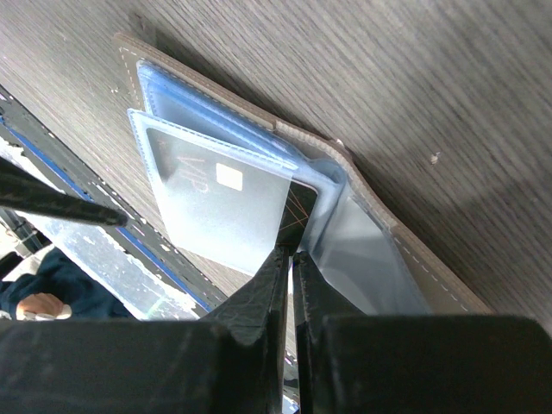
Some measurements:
The camera sees point (478, 63) at a depth of 6 cm.
Point (188, 365) lies at roughly 3 cm from the camera.
The image puts point (207, 366) at a depth of 4 cm.
The nearer to the camera, of point (339, 250) and point (526, 285), is point (526, 285).
Relative to the camera, point (237, 241) sits at a depth of 15 cm.
The camera is separated from point (43, 38) by 16 cm.
